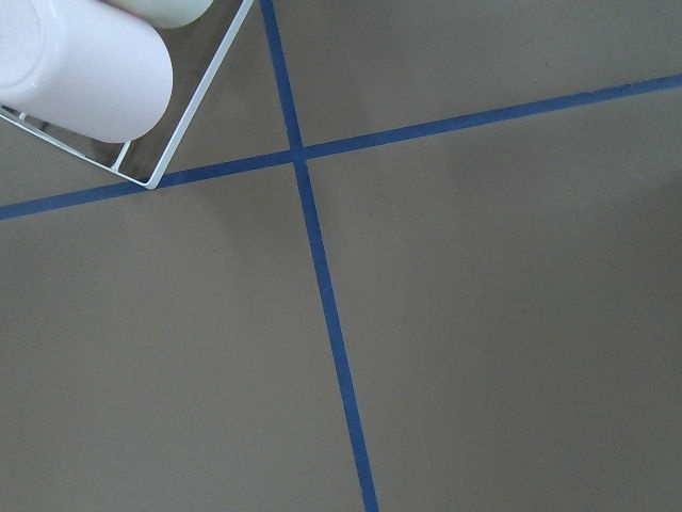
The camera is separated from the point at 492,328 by 37.5 cm.
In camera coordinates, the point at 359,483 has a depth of 36.4 cm.
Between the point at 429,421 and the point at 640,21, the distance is 35.6 cm.
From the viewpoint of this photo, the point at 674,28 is 39.4 cm away.
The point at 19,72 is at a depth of 21.2 cm.
